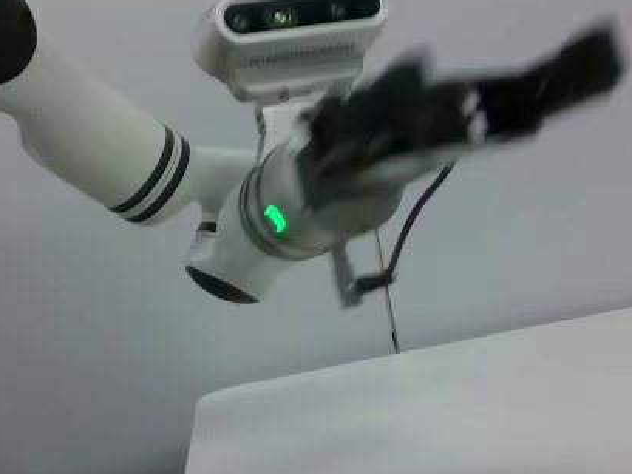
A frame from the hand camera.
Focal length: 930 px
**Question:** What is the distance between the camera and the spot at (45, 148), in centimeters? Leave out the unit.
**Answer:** 48.9

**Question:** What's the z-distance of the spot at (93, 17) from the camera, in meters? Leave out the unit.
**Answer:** 0.805

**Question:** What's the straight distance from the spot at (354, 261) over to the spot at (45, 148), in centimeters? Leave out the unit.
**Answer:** 41.2

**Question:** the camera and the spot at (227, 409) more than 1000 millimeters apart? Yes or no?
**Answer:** No

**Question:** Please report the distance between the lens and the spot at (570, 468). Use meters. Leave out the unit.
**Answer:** 0.550

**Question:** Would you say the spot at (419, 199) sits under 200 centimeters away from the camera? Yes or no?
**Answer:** Yes

